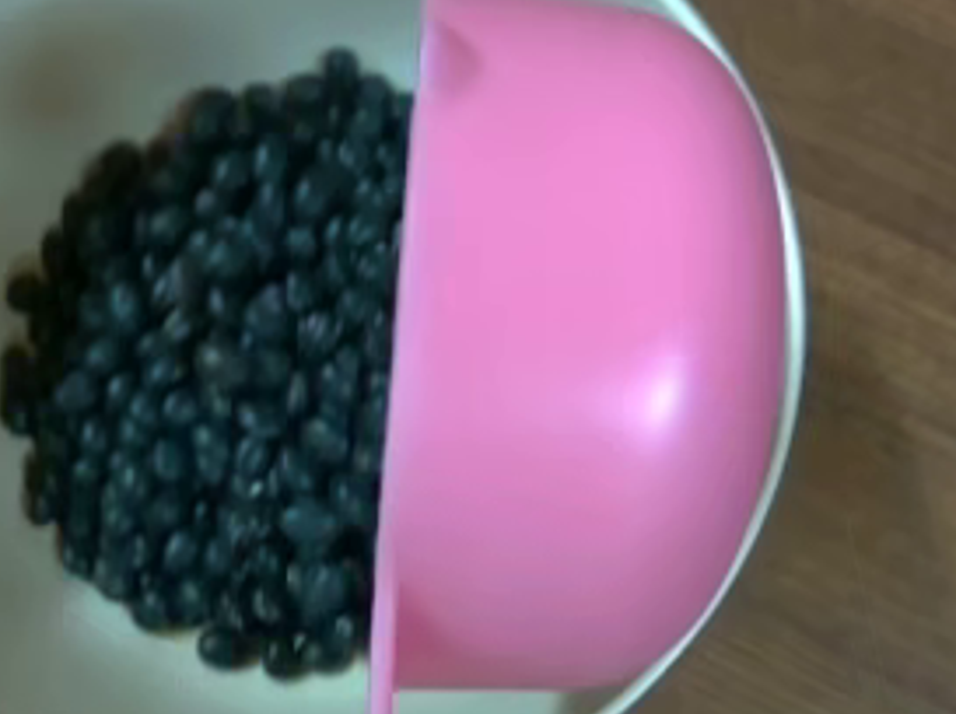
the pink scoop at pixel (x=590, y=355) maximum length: 60 mm.
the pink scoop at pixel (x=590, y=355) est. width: 32 mm.
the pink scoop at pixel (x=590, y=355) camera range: 87 mm.
